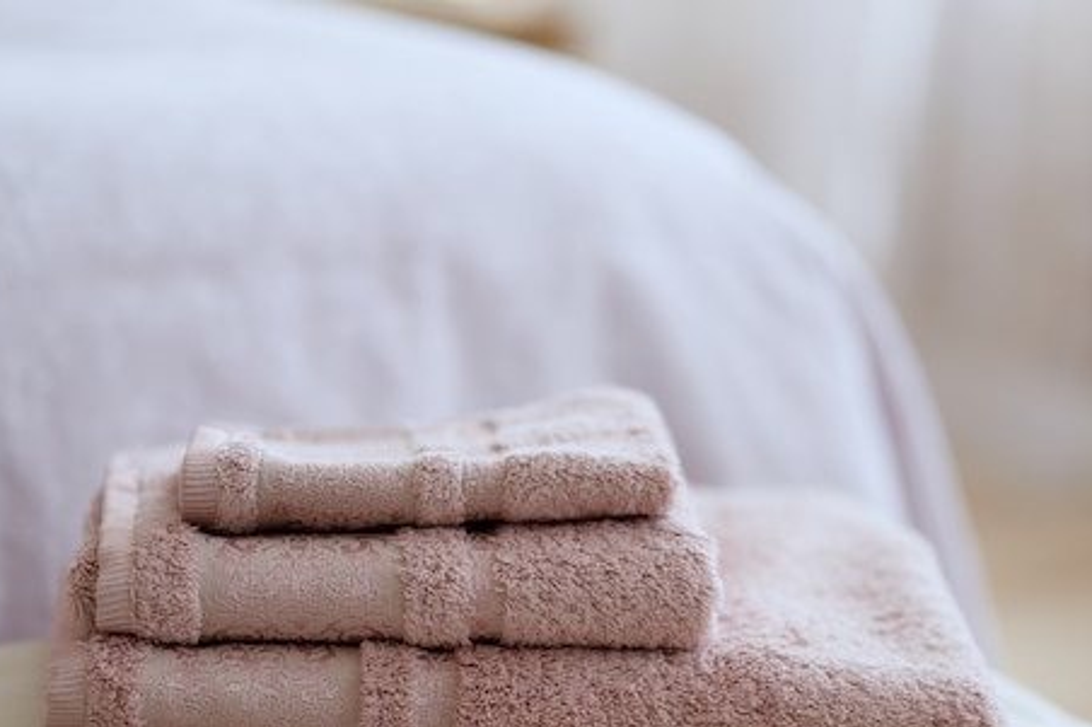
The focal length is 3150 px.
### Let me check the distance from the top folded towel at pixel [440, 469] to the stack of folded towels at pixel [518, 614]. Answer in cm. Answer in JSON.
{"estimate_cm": 6.1}

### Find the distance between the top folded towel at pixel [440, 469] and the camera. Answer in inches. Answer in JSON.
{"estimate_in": 45.1}

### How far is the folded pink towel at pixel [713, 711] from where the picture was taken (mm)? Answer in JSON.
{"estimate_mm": 1137}

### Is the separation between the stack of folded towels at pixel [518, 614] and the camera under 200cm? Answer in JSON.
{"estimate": true}

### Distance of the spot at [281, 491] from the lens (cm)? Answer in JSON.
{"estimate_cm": 114.6}

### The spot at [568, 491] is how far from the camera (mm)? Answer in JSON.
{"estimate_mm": 1148}

